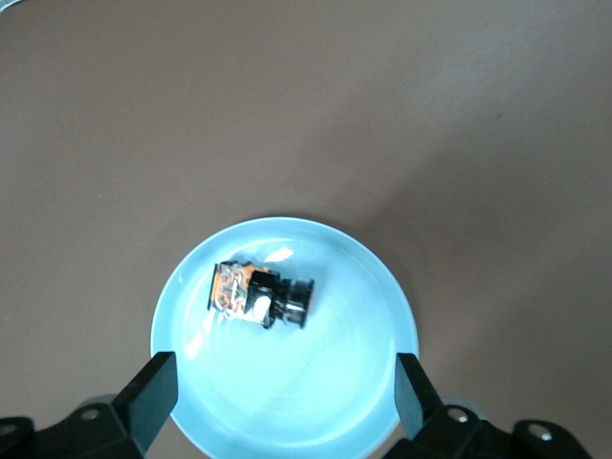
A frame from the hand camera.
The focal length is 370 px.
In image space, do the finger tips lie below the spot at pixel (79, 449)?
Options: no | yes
no
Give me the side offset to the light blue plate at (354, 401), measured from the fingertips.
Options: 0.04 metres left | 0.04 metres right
0.04 metres right
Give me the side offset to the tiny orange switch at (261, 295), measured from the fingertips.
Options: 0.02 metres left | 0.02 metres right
0.02 metres left
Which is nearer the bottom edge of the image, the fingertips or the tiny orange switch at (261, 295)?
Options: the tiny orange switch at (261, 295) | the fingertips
the fingertips
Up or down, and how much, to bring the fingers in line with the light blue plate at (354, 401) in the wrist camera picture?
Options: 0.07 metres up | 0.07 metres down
0.07 metres down
